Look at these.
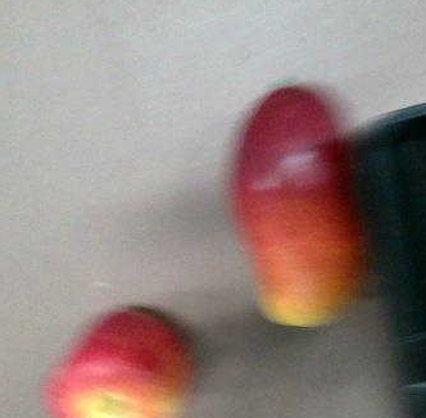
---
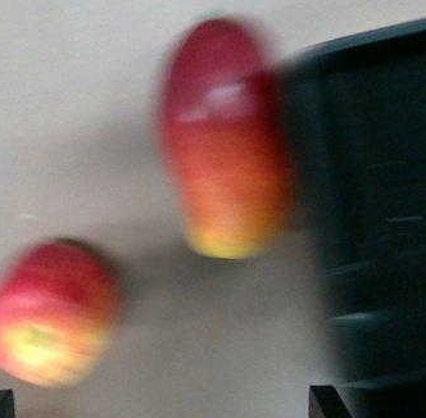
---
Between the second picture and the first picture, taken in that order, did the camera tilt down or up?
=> up
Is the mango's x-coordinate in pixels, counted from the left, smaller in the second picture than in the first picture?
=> yes
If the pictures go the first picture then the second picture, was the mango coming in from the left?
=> no
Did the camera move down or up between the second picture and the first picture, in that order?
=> up
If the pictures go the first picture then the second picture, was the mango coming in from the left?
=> no
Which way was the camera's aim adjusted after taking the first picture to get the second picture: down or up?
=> down
